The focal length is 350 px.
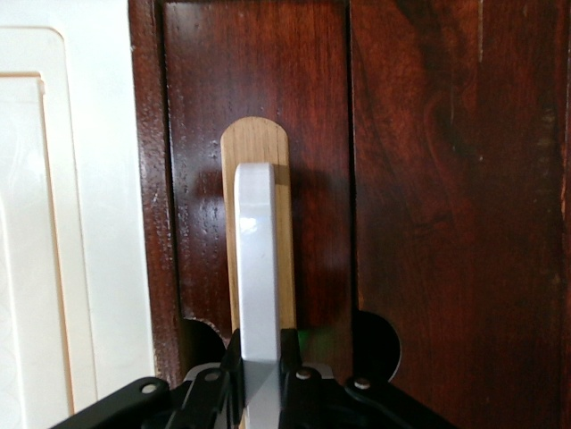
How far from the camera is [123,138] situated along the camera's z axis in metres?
0.151

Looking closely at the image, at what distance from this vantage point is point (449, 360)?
162 mm

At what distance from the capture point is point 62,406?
0.165 meters

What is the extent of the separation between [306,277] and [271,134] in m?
0.065

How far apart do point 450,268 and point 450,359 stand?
0.144 feet

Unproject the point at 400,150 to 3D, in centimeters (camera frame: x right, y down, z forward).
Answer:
(4.9, -3.0, 15.0)

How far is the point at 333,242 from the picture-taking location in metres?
0.154

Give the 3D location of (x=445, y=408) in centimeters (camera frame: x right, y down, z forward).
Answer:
(7.6, 9.1, 16.5)

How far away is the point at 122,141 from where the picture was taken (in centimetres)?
15.1

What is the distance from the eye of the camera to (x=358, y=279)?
0.513ft

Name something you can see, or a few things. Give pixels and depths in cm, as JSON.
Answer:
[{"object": "pale strip", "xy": [253, 142], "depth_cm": 14.6}, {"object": "handle", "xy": [259, 286], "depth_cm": 12.5}]

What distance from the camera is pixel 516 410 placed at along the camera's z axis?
6.49 inches

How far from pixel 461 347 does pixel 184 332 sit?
5.12 inches

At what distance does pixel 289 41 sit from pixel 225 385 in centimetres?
13.4

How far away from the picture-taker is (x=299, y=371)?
0.382 ft
